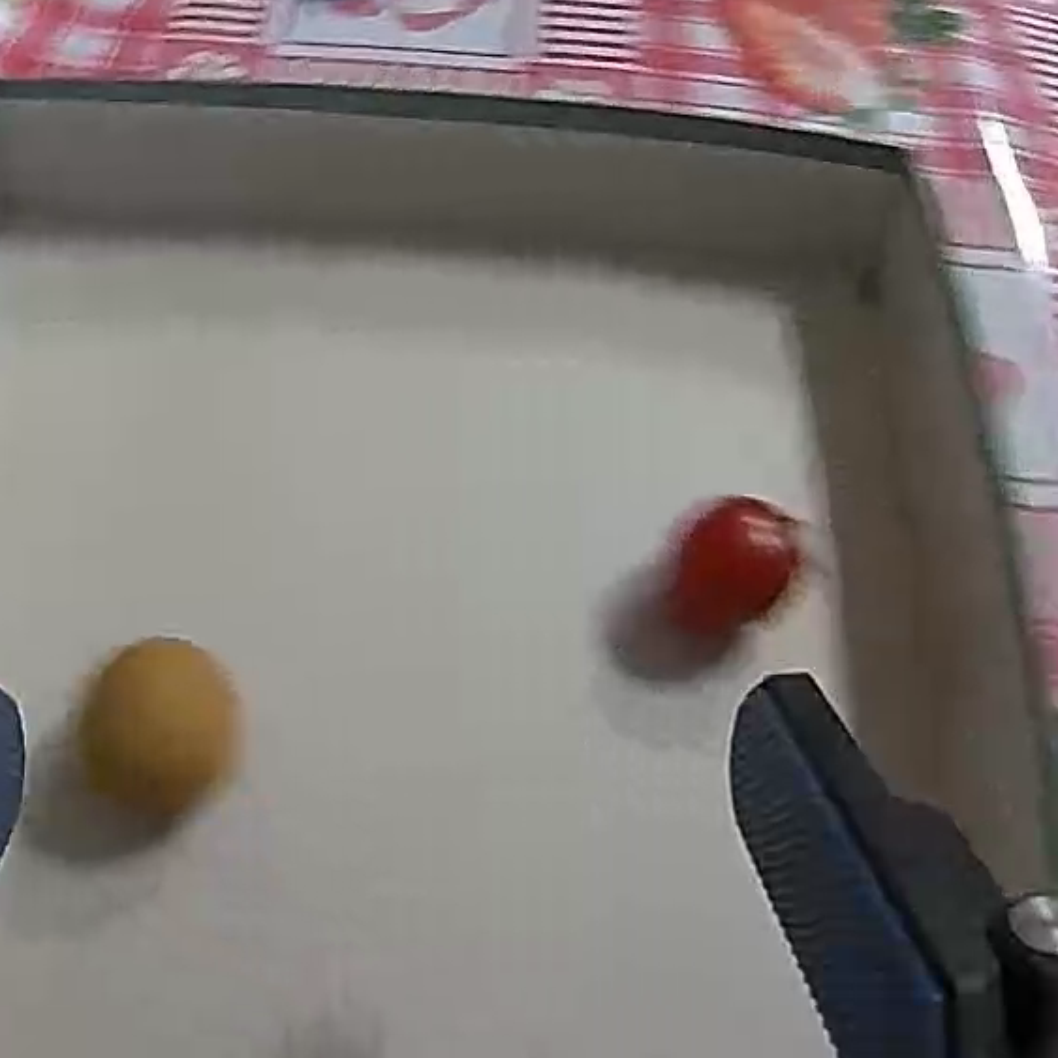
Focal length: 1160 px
Which direction, right or left, would a robot push the yellow fruit near <160, 724> to get it to the red tomato near <733, 564>?
Answer:
right
Measured against the red tomato near <733, 564>, does the white tray near <893, 314> sit left or right in the frame?
Answer:
right
Does the yellow fruit near <160, 724> measure less than 2.4 inches in width?
Answer:
Yes.
In image coordinates, must the white tray near <893, 314> move up or down to reach the red tomato near <733, 564>?
Answer:
down
Considering only the image's vertical axis, to reach the yellow fruit near <160, 724>, which way does the red tomato near <733, 564> need to move?
Answer:
down
